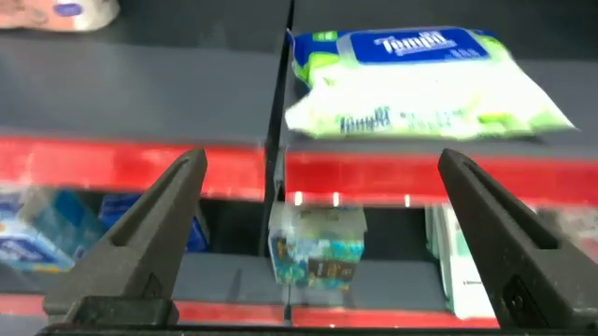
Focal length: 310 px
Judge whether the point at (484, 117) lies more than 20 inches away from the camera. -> no
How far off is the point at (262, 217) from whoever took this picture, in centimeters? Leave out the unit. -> 68
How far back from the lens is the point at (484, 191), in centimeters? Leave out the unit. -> 10
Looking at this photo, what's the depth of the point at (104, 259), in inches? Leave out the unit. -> 3
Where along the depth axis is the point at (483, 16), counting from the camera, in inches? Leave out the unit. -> 15
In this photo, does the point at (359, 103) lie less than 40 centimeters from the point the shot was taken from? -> yes
